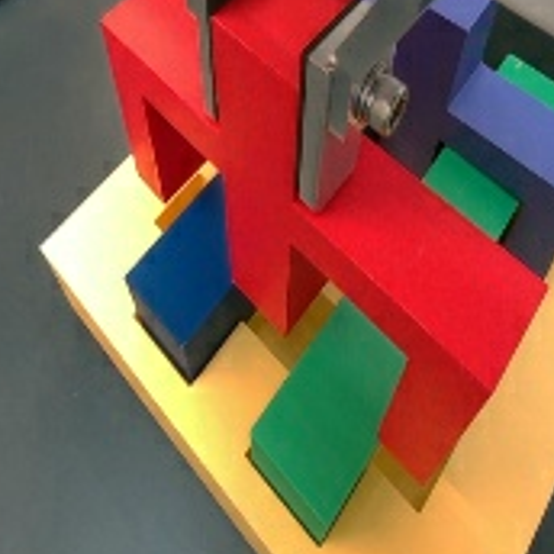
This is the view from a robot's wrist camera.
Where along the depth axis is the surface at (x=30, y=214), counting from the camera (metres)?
0.321m
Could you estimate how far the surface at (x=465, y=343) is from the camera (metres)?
0.130m
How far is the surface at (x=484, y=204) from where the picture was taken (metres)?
0.225m
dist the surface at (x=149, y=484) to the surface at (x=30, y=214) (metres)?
0.160m
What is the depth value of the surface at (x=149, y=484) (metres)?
0.259m
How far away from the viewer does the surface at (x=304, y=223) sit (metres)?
0.147m
